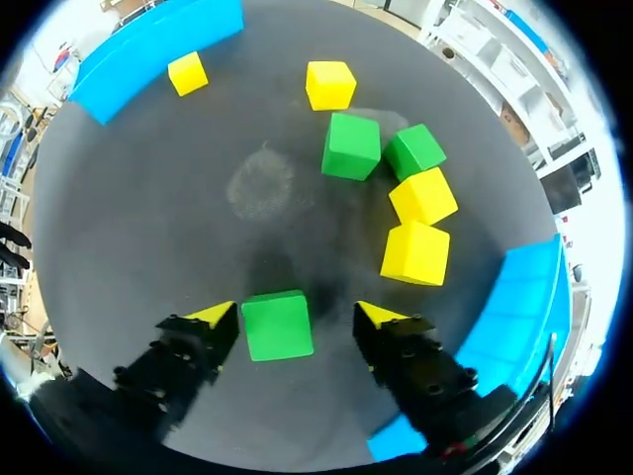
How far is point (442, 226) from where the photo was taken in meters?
0.127

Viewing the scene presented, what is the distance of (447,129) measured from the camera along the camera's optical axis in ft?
0.474

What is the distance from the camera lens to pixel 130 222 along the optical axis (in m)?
0.121

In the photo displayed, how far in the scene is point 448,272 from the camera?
0.121m

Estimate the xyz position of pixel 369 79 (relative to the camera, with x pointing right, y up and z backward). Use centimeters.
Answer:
(6.1, 14.2, -15.1)

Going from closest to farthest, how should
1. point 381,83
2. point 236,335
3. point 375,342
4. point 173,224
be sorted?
point 375,342 < point 236,335 < point 173,224 < point 381,83

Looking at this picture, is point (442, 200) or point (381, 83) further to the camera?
point (381, 83)

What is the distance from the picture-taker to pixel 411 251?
3.65 inches

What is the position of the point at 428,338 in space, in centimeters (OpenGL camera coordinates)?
(5.1, -4.4, -6.6)

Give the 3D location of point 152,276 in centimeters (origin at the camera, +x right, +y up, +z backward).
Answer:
(-10.4, -3.1, -11.4)

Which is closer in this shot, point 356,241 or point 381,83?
point 356,241

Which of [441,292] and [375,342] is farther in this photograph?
[441,292]

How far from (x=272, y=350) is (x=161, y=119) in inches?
7.99

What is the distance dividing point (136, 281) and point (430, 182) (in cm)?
20.4

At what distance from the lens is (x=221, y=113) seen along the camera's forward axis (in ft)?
0.454

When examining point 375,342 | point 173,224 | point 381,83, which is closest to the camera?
point 375,342

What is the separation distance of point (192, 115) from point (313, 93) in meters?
0.101

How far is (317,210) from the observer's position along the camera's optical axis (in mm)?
126

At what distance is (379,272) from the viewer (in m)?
0.121

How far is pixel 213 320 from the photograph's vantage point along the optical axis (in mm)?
79

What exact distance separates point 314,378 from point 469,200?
17.7 centimetres

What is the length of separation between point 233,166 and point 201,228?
4.6cm

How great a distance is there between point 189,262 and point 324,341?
0.317 feet
